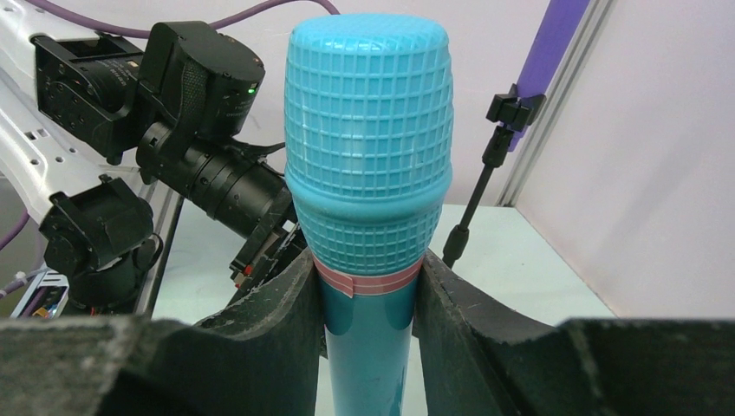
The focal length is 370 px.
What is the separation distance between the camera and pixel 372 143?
2.98 inches

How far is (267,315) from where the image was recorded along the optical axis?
79 mm

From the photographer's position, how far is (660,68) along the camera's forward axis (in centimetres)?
59.7

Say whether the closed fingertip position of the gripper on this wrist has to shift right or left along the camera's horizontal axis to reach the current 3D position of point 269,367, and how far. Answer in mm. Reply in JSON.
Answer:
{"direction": "left", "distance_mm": 17}

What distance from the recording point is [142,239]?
0.395 m

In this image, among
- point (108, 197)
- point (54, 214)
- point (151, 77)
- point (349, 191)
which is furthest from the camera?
point (108, 197)

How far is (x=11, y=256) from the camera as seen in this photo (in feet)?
1.521

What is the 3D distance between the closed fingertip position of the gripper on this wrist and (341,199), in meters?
0.070

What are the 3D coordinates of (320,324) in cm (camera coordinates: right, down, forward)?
(-1.7, 3.9, 12.5)

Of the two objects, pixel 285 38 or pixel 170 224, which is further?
pixel 285 38

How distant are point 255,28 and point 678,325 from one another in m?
0.667

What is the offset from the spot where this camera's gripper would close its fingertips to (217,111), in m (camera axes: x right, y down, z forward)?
(-0.099, -0.081, 0.090)

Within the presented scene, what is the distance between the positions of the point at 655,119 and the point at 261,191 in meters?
0.652

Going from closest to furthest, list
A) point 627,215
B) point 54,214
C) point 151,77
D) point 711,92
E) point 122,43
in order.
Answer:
point 151,77 → point 122,43 → point 54,214 → point 711,92 → point 627,215

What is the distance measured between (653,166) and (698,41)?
0.624 feet

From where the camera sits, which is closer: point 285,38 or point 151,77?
point 151,77

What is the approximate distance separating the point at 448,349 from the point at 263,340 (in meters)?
0.042

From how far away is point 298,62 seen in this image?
0.242 feet

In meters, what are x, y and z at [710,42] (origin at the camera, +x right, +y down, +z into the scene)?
(0.492, -0.243, 0.536)

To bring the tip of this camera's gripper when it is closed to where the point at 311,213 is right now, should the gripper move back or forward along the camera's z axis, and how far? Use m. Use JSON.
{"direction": "back", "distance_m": 0.061}

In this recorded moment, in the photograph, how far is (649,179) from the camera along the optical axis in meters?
0.610

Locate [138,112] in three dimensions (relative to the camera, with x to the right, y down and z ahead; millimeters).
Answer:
(-166, -70, 264)

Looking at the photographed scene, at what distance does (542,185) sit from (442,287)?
821 mm

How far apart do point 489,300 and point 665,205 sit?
0.662 metres

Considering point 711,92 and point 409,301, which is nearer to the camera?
point 409,301

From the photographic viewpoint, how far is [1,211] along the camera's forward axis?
1.681 ft

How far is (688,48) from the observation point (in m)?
0.562
